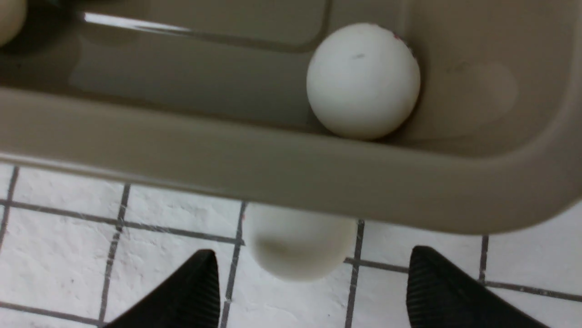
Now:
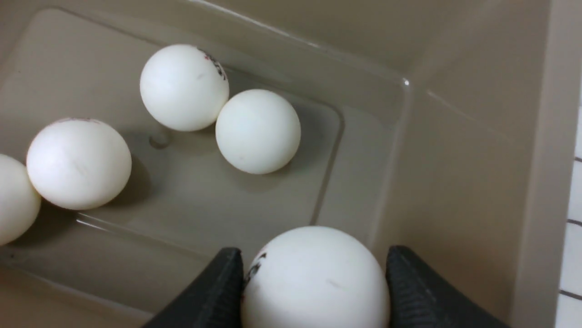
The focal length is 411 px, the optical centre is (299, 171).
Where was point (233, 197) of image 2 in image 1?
out of view
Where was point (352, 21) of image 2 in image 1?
out of view
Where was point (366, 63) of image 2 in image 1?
out of view
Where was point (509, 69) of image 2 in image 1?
out of view
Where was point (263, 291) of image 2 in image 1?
moved
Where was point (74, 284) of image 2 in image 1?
[85, 79]
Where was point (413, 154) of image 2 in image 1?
out of view
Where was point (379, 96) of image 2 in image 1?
out of view
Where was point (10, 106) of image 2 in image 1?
out of view
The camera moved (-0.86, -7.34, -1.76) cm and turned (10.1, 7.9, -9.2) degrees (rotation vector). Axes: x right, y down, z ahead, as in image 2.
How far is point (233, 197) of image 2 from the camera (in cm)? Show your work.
Same point in image 1: out of view, so can't triangulate
Estimated depth ≈ 20.4 cm
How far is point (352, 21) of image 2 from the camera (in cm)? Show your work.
Same point in image 1: out of view, so can't triangulate
Estimated depth ≈ 21.8 cm
